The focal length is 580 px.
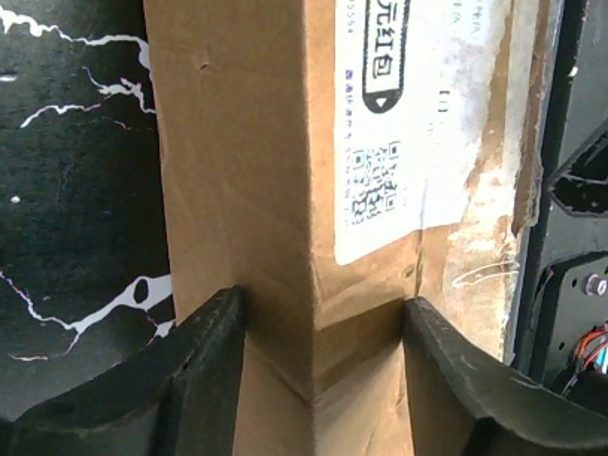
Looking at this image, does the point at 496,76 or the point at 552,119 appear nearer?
the point at 496,76

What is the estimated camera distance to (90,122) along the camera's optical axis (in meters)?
0.15

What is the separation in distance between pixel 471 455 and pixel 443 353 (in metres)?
0.03

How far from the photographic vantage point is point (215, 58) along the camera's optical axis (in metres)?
0.12

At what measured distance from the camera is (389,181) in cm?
12.5

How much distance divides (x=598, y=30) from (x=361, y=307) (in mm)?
243

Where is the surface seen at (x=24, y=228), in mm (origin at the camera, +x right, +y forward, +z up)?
(-70, 149, 0)

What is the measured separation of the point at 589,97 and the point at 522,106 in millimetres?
190

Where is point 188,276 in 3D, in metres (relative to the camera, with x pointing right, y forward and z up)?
(-0.032, 0.163, -0.013)

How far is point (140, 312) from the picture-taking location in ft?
0.57

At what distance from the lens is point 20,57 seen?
13.9 centimetres

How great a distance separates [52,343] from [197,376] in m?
0.09

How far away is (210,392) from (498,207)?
8.9 centimetres

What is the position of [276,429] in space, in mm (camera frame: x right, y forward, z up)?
(-7, 141, -49)

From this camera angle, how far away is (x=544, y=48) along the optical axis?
0.14m

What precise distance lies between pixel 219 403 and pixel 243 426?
0.05 m

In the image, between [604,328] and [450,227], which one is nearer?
[450,227]

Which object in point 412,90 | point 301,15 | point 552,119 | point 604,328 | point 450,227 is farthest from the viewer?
point 604,328

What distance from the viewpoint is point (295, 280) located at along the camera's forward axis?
11.9 centimetres

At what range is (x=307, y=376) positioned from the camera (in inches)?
4.90

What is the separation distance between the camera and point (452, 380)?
9.1 cm

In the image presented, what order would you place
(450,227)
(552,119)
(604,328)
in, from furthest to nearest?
(604,328), (552,119), (450,227)

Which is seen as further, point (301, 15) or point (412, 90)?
point (412, 90)
